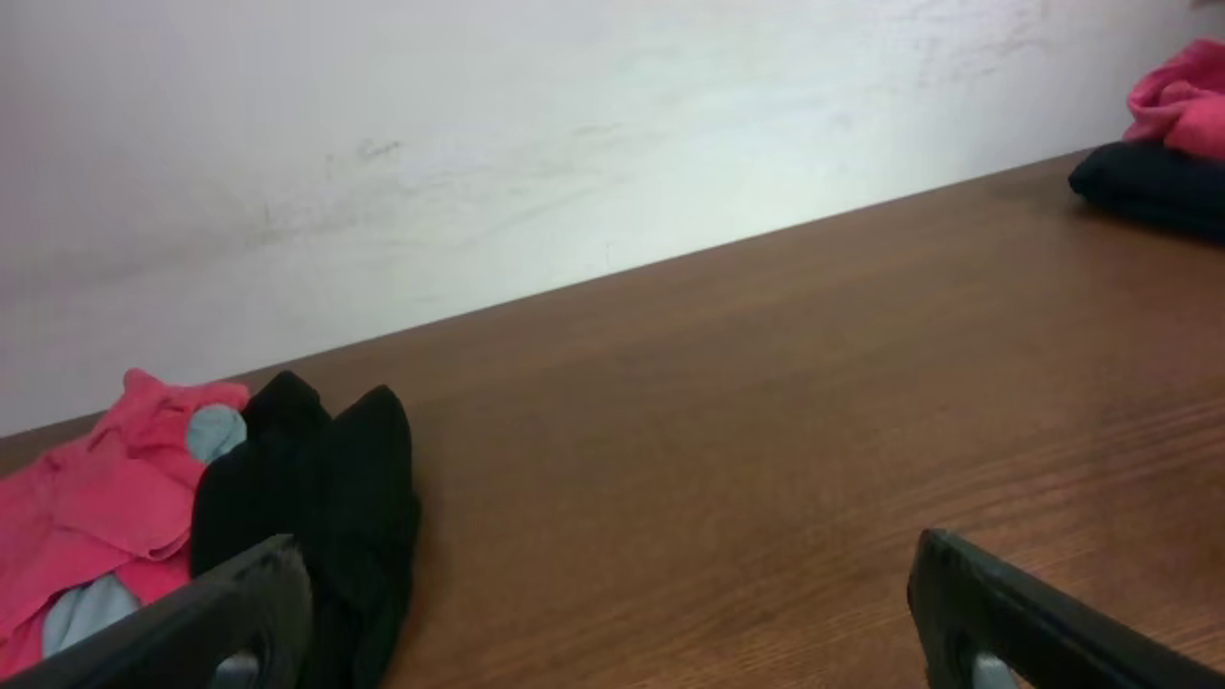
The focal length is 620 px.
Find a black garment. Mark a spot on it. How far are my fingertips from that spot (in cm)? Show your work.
Where the fingertips would meet: pixel (607, 565), depth ≈ 9.5 cm
Black garment: pixel (312, 481), depth ≈ 34.9 cm
Forward = object depth - fingertip depth = 34.9 - 9.5 = 25.4 cm
Right of the fingertips ≈ -16.9 cm
Down from the fingertips ≈ 4.3 cm
Straight-line distance = sqrt(forward^2 + right^2 + down^2) = sqrt(25.4^2 + (-16.9)^2 + 4.3^2) = 30.8 cm
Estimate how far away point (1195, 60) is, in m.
0.515
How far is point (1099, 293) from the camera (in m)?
0.445
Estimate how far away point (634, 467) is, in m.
0.377
